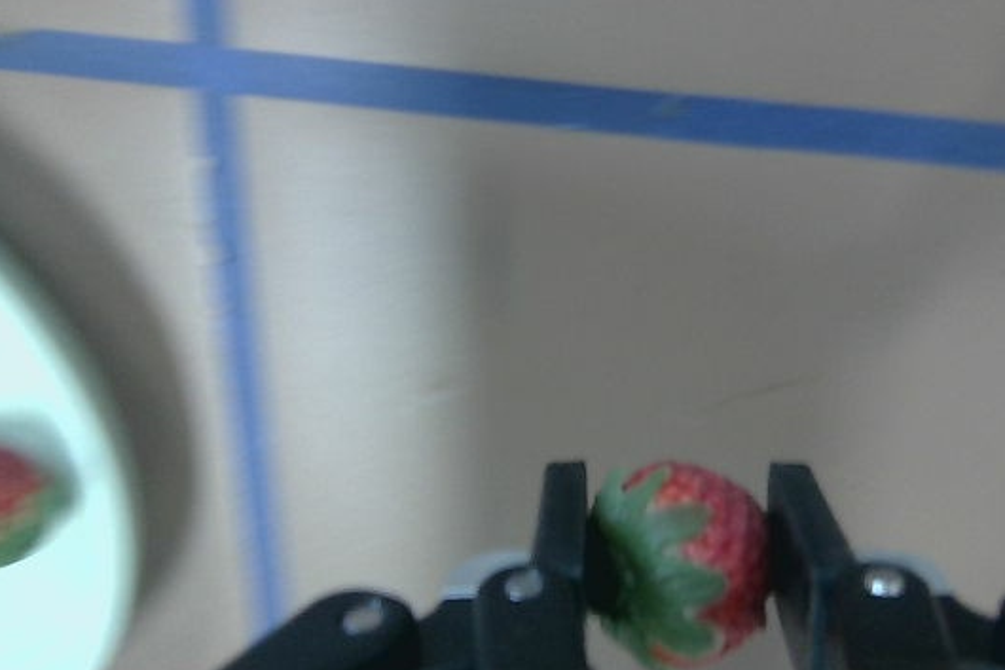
[request] Rotating the image by a full turn, which half holds the strawberry located at <679, 528>, right or left?
[reply] right
[request] To centre the strawberry located at <679, 528> by trimming the frame, which side should I trim, left or right?
[reply] left
